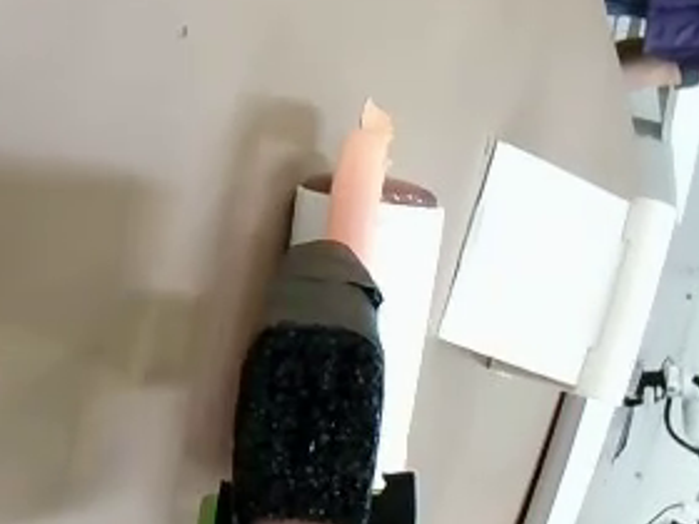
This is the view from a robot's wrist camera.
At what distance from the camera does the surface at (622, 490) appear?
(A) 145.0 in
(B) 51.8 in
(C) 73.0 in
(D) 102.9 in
(A) 145.0 in

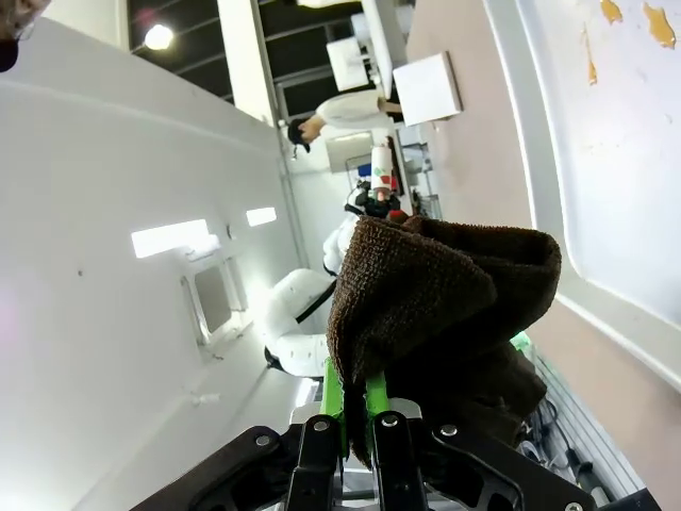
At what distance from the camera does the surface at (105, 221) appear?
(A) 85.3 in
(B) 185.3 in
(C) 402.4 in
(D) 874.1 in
(A) 85.3 in

